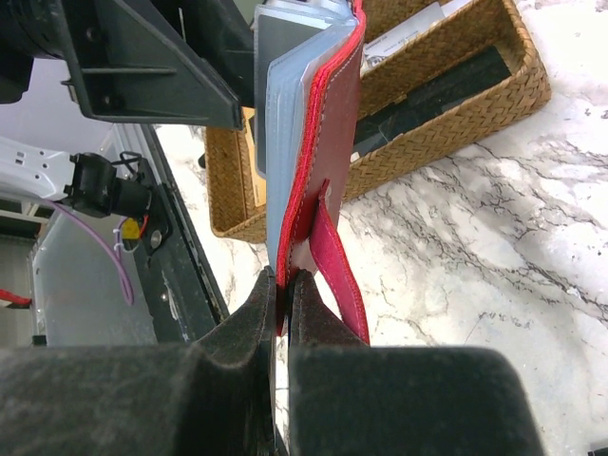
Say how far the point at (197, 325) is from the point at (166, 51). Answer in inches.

About 16.6 inches.

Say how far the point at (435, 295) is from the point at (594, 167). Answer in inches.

About 6.1 inches.

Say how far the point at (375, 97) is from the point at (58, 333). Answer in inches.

About 32.9 inches.

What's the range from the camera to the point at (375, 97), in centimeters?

About 37.5 centimeters.

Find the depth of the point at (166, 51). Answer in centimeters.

About 16.8 centimeters.

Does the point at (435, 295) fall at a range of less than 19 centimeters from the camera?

No.

